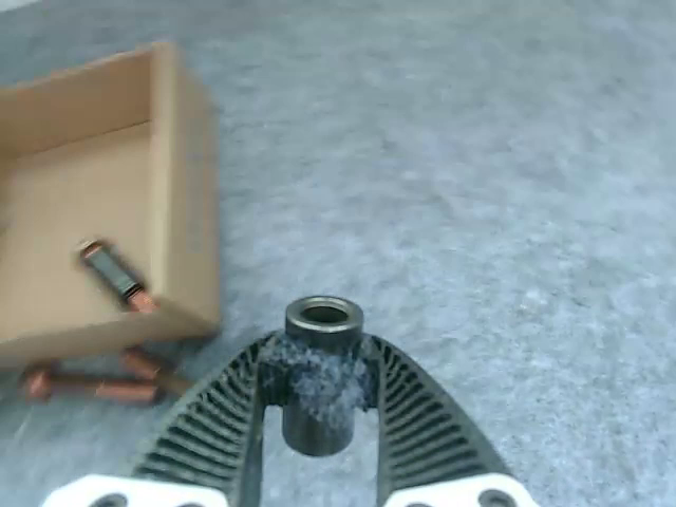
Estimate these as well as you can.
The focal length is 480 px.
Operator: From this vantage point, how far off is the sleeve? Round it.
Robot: 10 centimeters
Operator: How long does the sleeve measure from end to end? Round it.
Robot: 4 centimeters
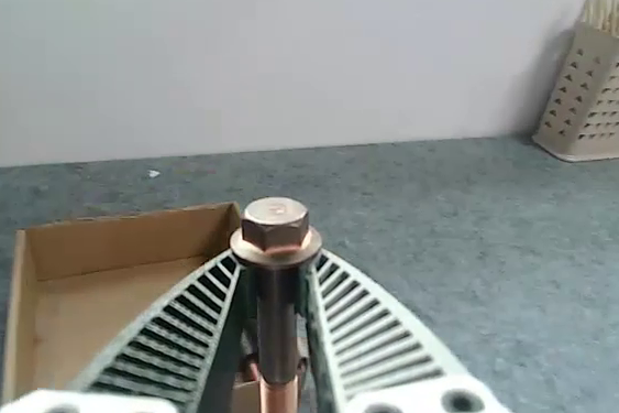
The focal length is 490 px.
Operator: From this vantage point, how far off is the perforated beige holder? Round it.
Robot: 57 centimeters
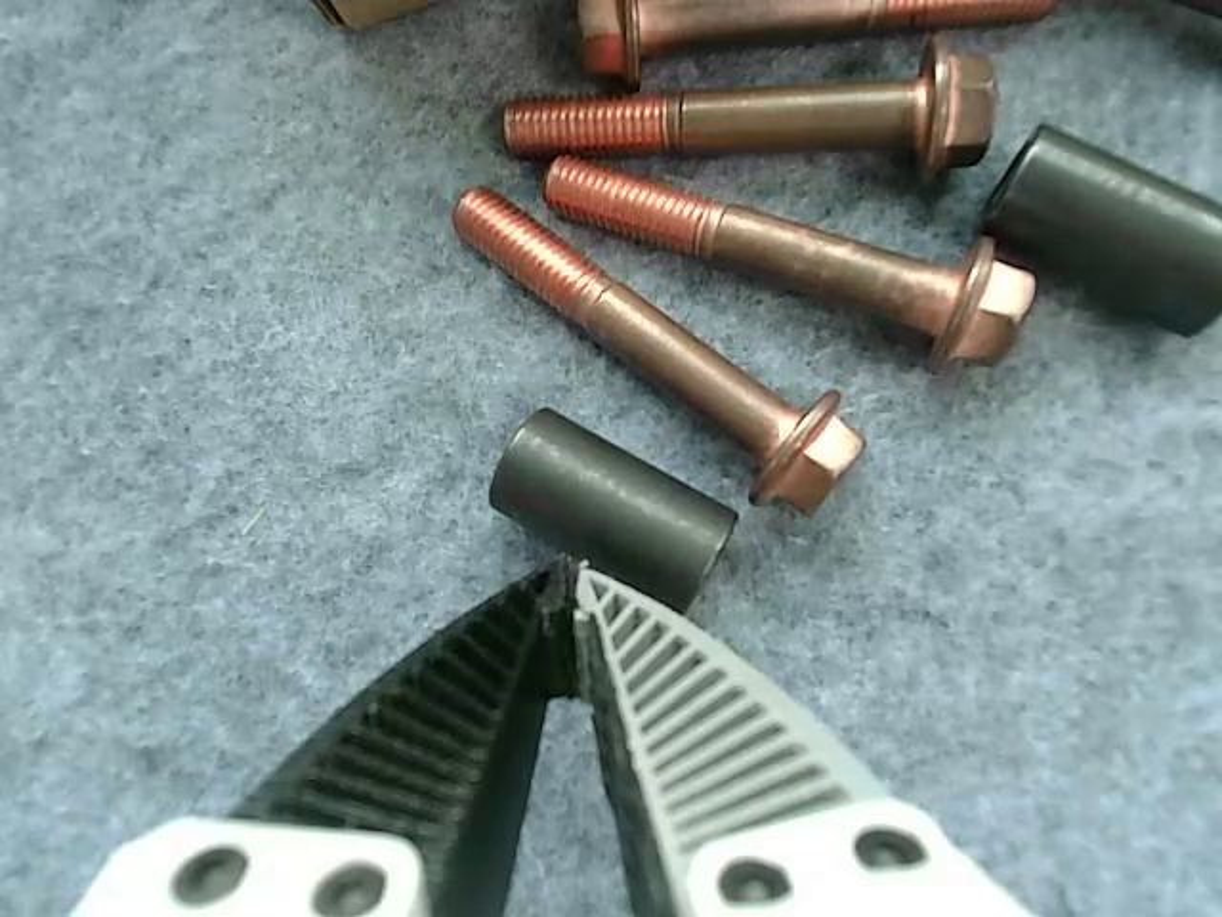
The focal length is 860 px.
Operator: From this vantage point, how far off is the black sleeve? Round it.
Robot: 12 centimeters
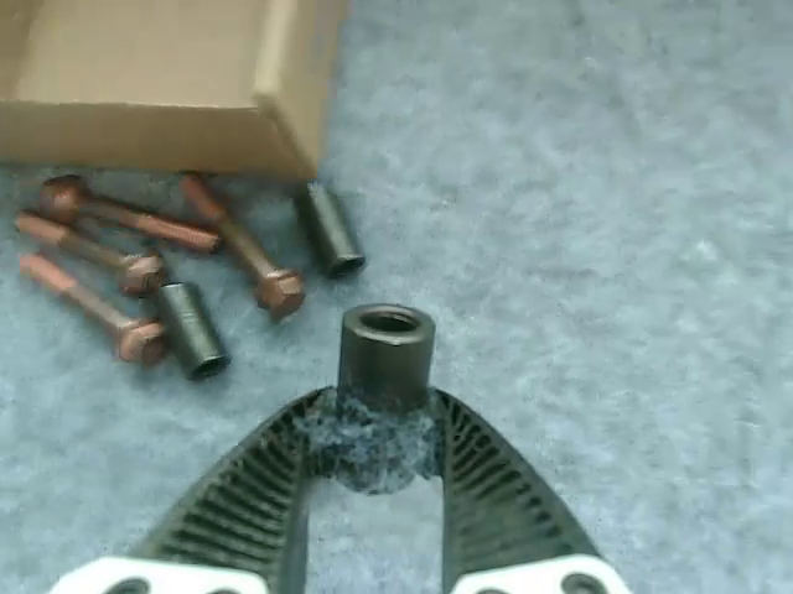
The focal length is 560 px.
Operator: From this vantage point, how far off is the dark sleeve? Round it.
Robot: 10 centimeters
